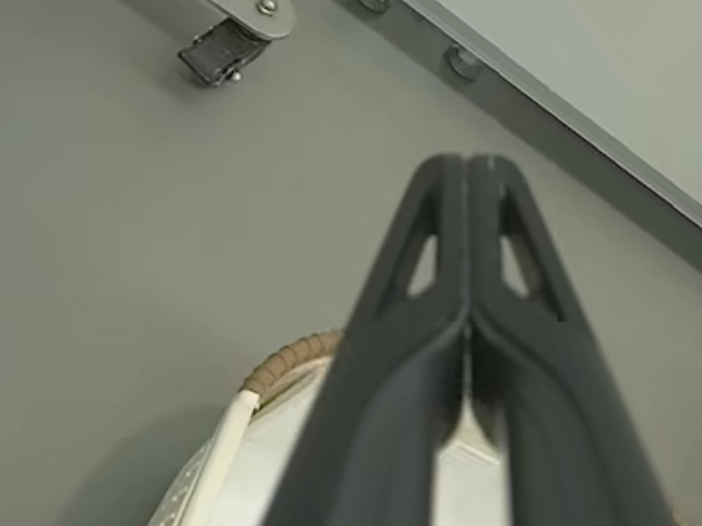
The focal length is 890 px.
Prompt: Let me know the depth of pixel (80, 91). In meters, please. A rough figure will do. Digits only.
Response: 0.59

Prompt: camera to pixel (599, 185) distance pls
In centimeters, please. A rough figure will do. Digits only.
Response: 83

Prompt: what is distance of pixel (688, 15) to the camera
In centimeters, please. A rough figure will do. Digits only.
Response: 62

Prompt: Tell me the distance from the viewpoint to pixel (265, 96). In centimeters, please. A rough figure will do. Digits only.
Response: 66

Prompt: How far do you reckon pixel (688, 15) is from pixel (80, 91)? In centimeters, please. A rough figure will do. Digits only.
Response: 44

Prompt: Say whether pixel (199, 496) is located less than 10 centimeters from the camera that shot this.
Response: No

